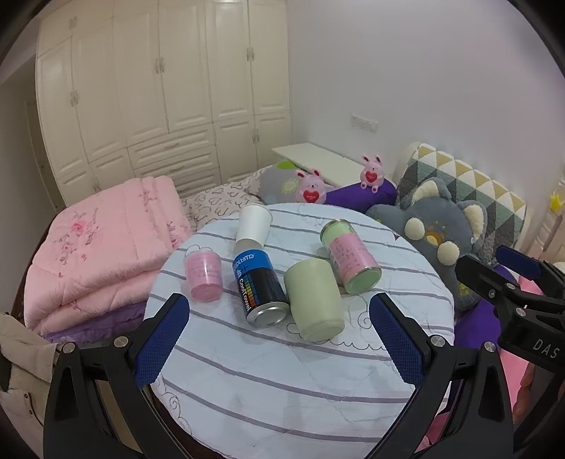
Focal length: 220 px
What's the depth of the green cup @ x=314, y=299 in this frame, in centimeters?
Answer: About 27.1 centimeters
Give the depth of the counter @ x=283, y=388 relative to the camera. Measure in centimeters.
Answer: About 22.6 centimeters
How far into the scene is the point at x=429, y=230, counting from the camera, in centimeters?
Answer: About 71.6 centimeters
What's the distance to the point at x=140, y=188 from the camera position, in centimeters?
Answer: About 113.4 centimeters
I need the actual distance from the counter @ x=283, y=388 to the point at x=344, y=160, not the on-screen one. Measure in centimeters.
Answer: About 157.3 centimeters
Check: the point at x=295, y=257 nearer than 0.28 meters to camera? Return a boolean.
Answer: False
